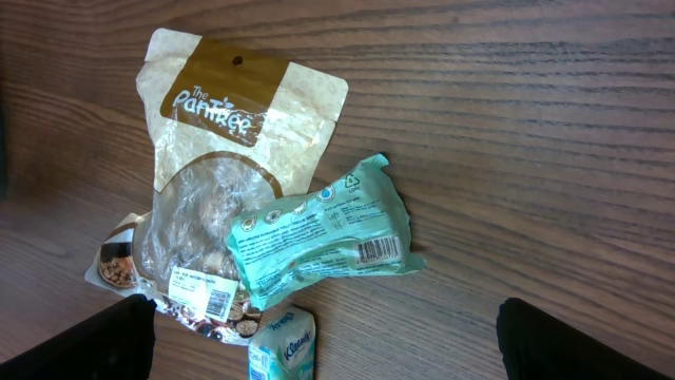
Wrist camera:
Query: What's the 3D distance pixel (331, 342) to pixel (457, 355) in meters? No need to be exact. Digits only.
Result: 0.09
Query: What is the distance between the camera and pixel (457, 355) in meters? No need to be exact. Digits only.
Result: 0.23
Query: Distance, pixel (58, 271) to pixel (464, 318) in meters? No need to be exact. Digits only.
Result: 0.42
Query: Estimate the true distance between pixel (139, 177) and pixel (93, 306). Answer in meters. No need to be exact. Digits only.
Result: 0.17
Query: Along the viewing direction, how far away is pixel (93, 306) in meters? No need to be exact. Digits only.
Result: 0.36
Query: From this vantage point, how far off is pixel (552, 133) in meters? No need to be exact. Digits only.
Result: 0.19
